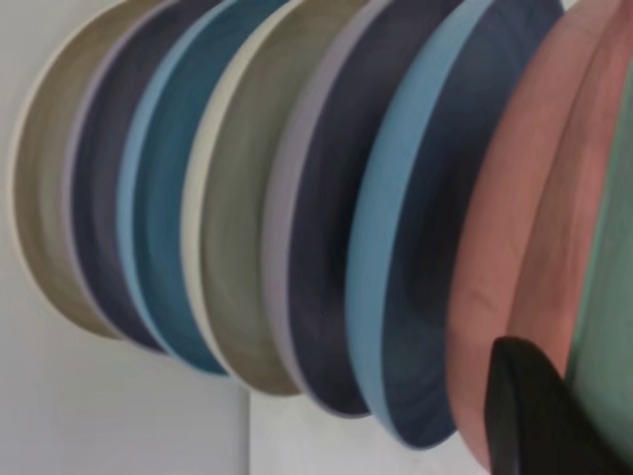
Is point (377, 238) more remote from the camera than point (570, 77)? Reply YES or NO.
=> YES
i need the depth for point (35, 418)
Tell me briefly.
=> 19.1 inches.
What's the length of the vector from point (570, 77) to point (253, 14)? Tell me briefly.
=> Close to 6.2 inches.
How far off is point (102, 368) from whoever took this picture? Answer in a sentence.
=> It's about 20.6 inches away.
